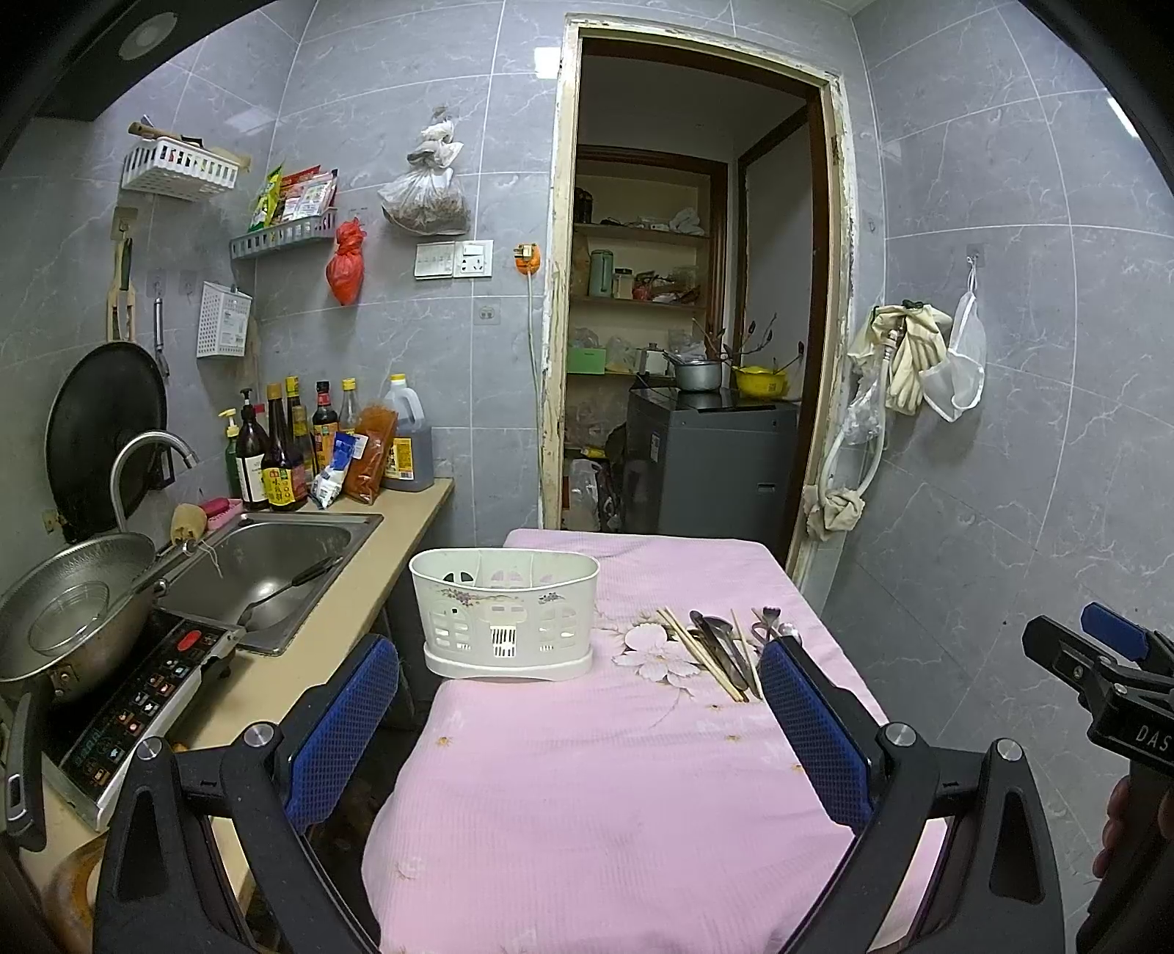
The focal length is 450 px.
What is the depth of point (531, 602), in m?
0.42
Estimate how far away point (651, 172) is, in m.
1.80
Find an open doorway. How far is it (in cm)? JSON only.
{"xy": [697, 329], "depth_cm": 214.1}
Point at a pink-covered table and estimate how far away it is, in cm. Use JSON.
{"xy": [587, 794], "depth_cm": 32.4}
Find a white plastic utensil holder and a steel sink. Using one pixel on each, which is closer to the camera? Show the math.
White plastic utensil holder: pixel (506, 614), depth ≈ 41.8 cm
Steel sink: pixel (272, 566), depth ≈ 75.8 cm
Depths: 41.8 < 75.8
Answer: white plastic utensil holder
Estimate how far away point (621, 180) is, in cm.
187.0
